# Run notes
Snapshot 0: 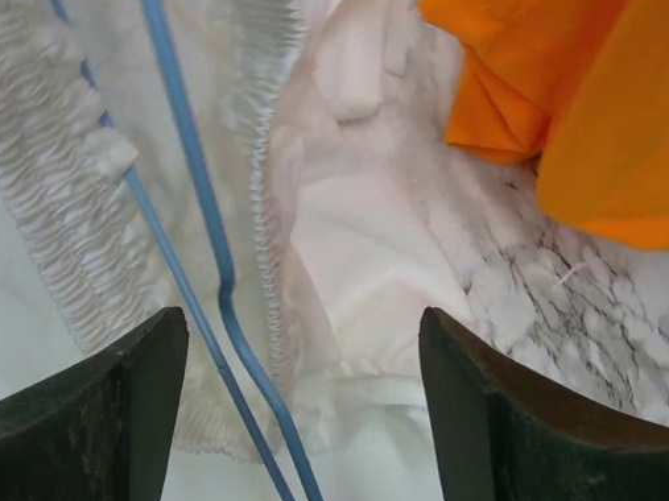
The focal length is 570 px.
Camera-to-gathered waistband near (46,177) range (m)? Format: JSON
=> {"result_m": 0.167}
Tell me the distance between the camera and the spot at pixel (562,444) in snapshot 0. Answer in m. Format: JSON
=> {"result_m": 0.062}
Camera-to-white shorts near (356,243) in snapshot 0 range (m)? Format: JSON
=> {"result_m": 0.298}
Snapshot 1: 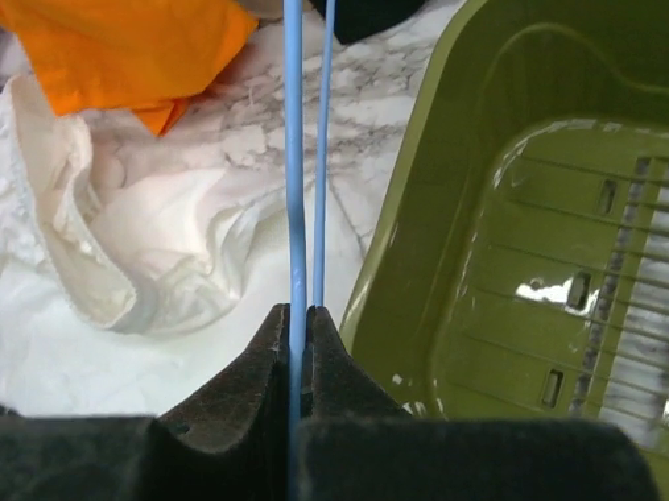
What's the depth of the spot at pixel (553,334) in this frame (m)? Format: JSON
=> {"result_m": 0.363}
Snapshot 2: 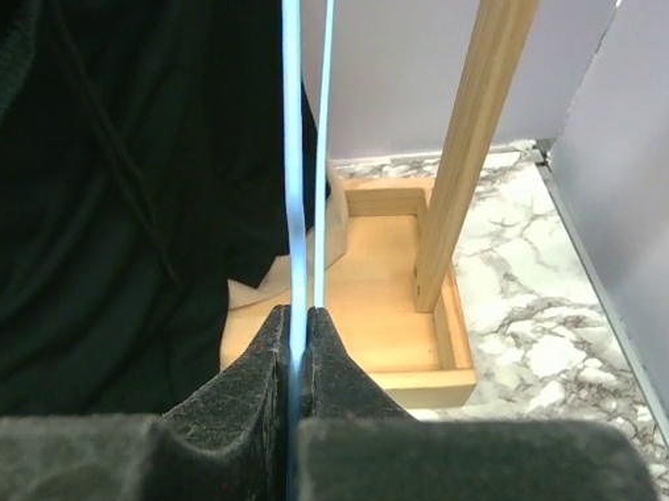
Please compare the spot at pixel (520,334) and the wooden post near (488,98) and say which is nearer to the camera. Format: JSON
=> {"result": "wooden post near (488,98)"}
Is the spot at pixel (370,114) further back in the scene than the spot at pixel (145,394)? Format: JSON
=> {"result": true}
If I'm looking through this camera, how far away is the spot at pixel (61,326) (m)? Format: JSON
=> {"result_m": 0.427}
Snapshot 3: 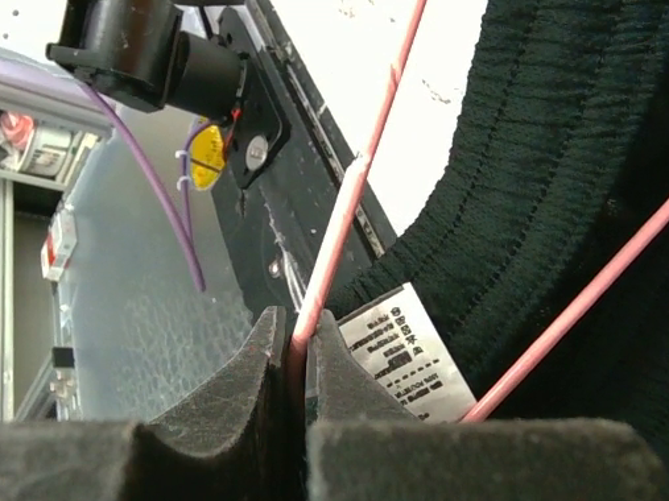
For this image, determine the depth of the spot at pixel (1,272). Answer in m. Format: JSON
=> {"result_m": 2.136}
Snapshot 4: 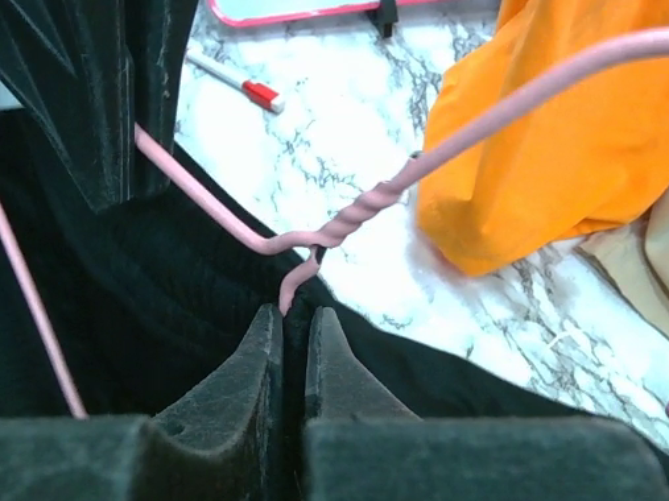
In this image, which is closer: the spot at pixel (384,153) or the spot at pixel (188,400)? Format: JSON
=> {"result": "spot at pixel (188,400)"}
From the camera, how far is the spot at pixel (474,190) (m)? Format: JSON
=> {"result_m": 0.314}
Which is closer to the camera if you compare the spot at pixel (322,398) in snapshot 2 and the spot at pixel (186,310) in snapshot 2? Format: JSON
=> {"result": "spot at pixel (322,398) in snapshot 2"}
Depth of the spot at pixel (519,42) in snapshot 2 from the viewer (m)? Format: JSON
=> {"result_m": 0.322}
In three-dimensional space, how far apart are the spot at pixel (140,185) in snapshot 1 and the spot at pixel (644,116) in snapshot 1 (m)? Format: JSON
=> {"result_m": 0.399}
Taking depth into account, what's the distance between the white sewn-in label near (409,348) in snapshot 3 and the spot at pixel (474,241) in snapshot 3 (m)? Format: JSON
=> {"result_m": 0.036}
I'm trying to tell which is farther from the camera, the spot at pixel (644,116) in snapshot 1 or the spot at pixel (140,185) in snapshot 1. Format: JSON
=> {"result": "spot at pixel (140,185) in snapshot 1"}
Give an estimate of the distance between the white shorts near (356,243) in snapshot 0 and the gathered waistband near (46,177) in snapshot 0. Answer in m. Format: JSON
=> {"result_m": 0.164}
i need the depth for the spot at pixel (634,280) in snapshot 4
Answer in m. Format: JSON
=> {"result_m": 0.392}
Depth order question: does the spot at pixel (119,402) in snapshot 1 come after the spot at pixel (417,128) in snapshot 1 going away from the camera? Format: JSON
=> {"result": true}
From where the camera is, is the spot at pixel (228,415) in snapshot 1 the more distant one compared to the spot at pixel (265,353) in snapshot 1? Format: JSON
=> {"result": false}
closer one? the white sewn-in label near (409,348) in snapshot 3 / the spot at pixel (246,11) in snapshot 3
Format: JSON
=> {"result": "white sewn-in label near (409,348) in snapshot 3"}
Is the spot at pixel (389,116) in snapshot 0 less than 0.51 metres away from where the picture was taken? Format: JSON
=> {"result": true}
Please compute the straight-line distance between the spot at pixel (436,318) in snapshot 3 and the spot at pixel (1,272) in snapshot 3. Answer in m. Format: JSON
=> {"result_m": 2.358}
